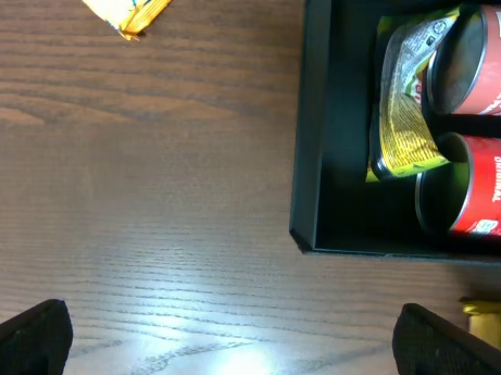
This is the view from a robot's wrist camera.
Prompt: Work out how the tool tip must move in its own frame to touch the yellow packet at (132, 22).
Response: left 7.3cm / up 7.3cm / forward 22.4cm

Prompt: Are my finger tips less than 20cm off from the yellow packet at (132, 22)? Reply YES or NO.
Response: NO

